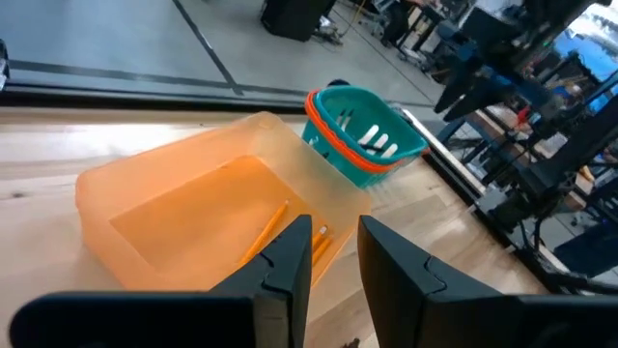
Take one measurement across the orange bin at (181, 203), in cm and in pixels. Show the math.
Physical size ≈ 26.9 cm
Opposite edges: (102, 259), (346, 179)
Size in the image = √((346 − 102)² + (259 − 179)²) = 257 px
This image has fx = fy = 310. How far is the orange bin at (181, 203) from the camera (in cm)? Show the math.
Depth = focal length × physical size / size in the image = 310 × 26.9 / 257 = 32.4 cm
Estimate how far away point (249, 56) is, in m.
2.79
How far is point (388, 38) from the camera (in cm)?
526.2
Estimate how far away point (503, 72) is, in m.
0.34
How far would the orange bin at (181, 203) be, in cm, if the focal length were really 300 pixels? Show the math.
Depth = focal length × physical size / size in the image = 300 × 26.9 / 257 = 31.4 cm
